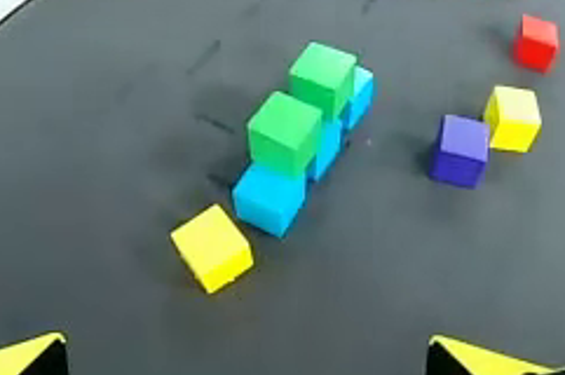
If the purple cube at pixel (460, 158) is pushed straight away from the green cube at pixel (282, 127), which way does the purple cube at pixel (460, 158) slide in the image, left or right? -> right
From the camera's view, which of right or left makes the statement 'the purple cube at pixel (460, 158) lies to the ___ of the green cube at pixel (282, 127)' true? -> right
Scrolling through this picture from its upper end, which of the yellow cube at pixel (214, 247) or the green cube at pixel (282, 127) do you come across first? -> the green cube
